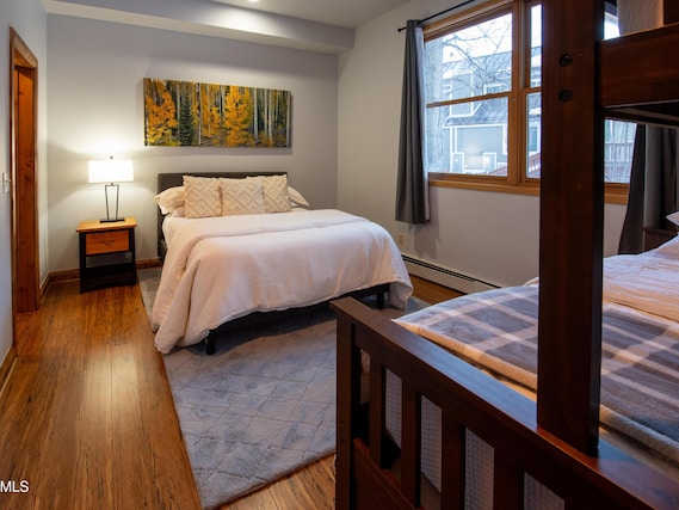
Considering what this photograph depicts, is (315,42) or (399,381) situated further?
(315,42)

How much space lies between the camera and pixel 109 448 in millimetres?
1714

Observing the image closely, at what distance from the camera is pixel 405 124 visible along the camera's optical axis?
4.16 metres

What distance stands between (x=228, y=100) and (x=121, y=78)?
41.9 inches

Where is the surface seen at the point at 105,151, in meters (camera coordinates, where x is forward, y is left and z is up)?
(4.11, 2.33, 1.03)

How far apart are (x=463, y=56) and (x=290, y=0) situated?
174 cm

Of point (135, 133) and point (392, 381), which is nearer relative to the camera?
point (392, 381)

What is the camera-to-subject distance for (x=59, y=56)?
379 cm

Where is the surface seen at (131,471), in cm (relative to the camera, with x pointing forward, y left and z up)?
(159, 80, -83)

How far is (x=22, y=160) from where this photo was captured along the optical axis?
124 inches

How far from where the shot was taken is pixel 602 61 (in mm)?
480

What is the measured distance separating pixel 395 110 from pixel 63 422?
389cm

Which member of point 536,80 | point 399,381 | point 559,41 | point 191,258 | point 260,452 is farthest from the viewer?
point 536,80

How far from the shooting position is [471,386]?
71 cm

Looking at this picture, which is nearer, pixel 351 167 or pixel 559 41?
pixel 559 41

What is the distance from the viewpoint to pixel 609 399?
783 millimetres

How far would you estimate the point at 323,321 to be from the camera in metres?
3.09

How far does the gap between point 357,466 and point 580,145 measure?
3.08 feet

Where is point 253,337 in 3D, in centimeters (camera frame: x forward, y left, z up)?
(281, 58, -55)

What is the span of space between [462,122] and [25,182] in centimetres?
364

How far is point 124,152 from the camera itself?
4.21m

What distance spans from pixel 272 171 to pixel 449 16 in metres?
2.45

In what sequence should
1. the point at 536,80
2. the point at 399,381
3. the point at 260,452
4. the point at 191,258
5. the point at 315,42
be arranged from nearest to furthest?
the point at 399,381
the point at 260,452
the point at 191,258
the point at 536,80
the point at 315,42
